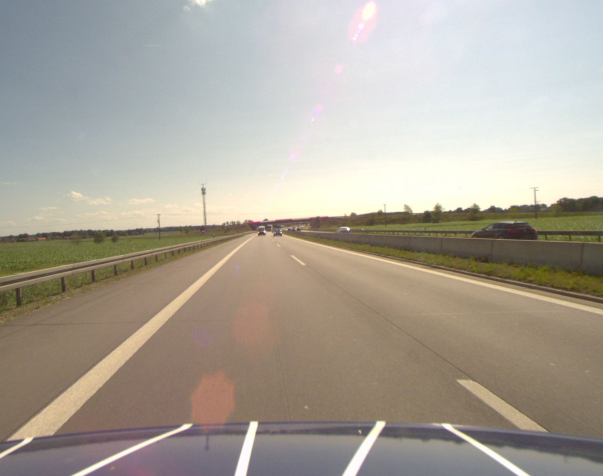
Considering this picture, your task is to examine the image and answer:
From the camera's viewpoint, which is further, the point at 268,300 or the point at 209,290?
the point at 209,290

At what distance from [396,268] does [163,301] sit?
9.29 metres

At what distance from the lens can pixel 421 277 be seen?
12.4 meters

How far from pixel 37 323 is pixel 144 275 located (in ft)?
24.3

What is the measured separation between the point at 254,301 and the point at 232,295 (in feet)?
3.99

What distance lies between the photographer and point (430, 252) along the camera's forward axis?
1797 cm

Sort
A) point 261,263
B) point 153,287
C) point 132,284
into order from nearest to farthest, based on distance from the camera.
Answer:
point 153,287
point 132,284
point 261,263

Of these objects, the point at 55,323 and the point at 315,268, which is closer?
the point at 55,323

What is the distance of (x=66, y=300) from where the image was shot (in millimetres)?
8999

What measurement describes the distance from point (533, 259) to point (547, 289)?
2471 mm

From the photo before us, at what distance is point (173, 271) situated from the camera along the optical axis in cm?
1489

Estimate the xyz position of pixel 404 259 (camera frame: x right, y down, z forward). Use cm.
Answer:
(450, 96, 1778)

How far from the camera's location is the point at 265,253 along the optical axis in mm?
24667

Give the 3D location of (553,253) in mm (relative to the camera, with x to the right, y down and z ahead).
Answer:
(6622, 415, 11036)

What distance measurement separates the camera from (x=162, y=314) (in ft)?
24.0

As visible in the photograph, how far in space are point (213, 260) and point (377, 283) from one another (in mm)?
11698

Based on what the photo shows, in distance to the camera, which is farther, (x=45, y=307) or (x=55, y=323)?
(x=45, y=307)

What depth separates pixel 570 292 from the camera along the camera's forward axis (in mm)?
8986

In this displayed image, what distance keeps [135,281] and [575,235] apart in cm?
2030

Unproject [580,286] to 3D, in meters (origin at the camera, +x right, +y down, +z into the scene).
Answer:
(6.10, 1.07, 9.27)

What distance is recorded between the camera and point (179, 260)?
20.8 meters

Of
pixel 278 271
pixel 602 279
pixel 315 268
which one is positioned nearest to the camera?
pixel 602 279

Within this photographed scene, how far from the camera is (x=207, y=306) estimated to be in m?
8.12
